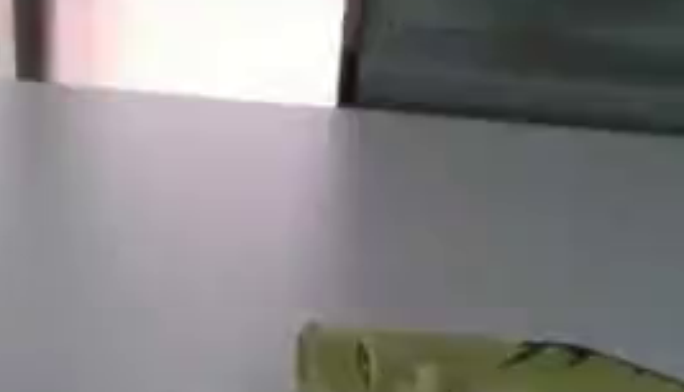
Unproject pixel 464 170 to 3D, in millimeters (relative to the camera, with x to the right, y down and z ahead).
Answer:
(73, -15, 518)

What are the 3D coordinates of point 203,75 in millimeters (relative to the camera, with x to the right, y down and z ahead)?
(-293, -251, 1761)

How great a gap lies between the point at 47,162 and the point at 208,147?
0.102 m

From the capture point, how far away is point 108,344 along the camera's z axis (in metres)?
0.278

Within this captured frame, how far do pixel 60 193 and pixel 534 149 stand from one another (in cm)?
31.7

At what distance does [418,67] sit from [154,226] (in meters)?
0.882

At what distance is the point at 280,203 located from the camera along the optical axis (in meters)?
0.432

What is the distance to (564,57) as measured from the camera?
135.2 cm

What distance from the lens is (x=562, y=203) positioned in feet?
1.545

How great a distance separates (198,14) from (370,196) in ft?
4.479

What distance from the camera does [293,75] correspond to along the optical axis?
1.750 metres

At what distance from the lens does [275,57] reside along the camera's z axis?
1741 mm

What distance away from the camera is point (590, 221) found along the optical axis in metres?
0.441

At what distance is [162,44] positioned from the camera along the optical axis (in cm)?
176.1

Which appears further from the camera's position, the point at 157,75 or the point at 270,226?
the point at 157,75

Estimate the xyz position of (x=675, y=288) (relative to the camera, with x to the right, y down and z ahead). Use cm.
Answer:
(14.0, 3.9, 36.8)

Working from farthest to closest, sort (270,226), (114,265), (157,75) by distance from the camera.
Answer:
(157,75)
(270,226)
(114,265)

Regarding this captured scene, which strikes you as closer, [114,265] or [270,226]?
[114,265]

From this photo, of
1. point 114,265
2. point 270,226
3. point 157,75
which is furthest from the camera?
point 157,75

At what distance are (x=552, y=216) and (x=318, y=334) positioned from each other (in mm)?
220

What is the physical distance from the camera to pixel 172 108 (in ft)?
1.987

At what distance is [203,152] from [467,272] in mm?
207
